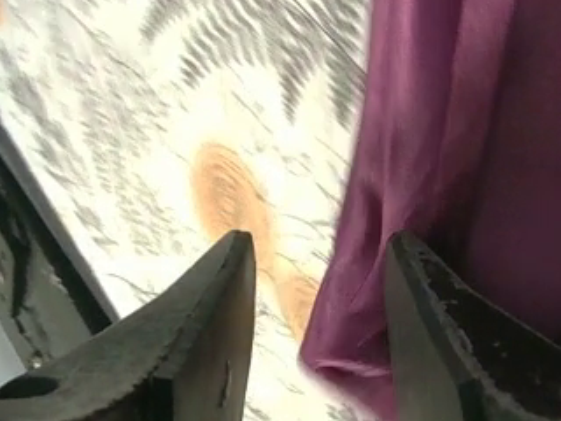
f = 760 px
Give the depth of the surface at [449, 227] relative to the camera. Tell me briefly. Roughly 14.3 centimeters.
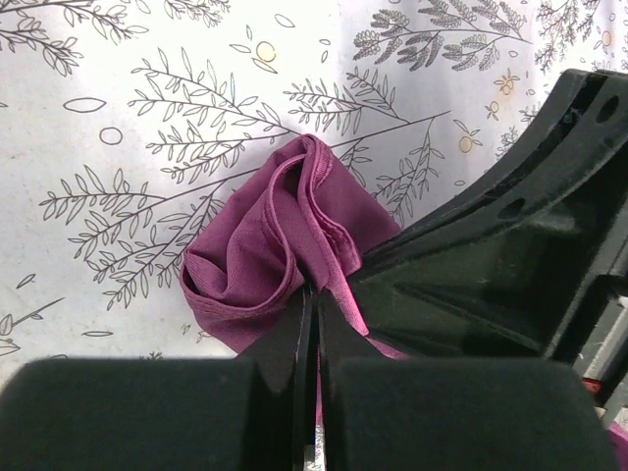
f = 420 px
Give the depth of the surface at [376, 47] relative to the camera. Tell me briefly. Roughly 17.6 centimeters.
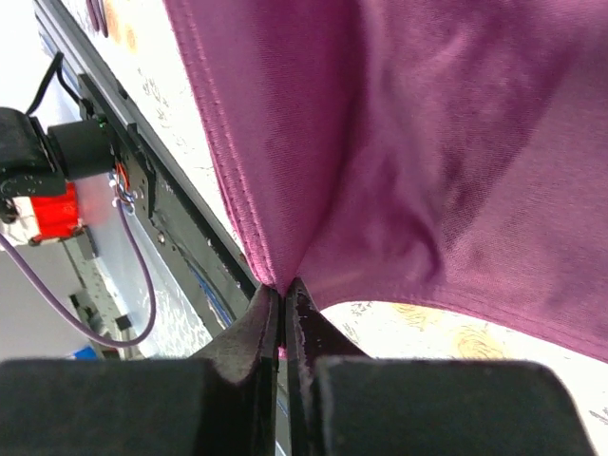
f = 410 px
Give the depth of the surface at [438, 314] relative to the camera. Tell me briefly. Roughly 18.8 centimeters.
